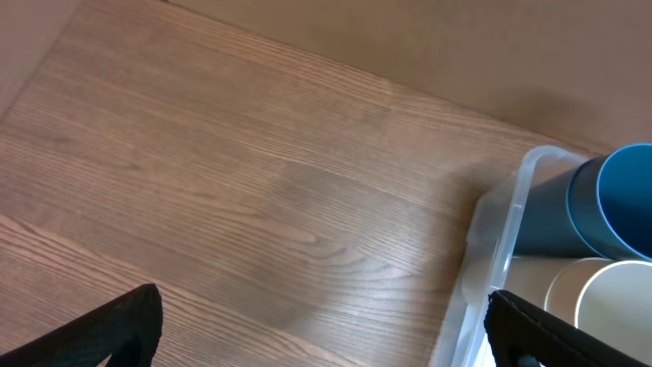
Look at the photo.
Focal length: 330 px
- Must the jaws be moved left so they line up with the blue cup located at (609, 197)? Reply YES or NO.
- NO.
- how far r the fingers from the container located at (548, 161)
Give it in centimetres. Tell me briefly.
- Roughly 33.1 centimeters.
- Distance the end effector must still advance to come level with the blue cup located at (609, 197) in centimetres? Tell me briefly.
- Around 20.2 centimeters forward.
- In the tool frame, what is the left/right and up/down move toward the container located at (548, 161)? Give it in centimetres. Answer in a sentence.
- Shift 22.4 centimeters right and 5.3 centimeters down.
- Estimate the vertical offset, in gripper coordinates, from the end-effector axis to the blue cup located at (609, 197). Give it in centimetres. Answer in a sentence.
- It's 7.4 centimeters down.
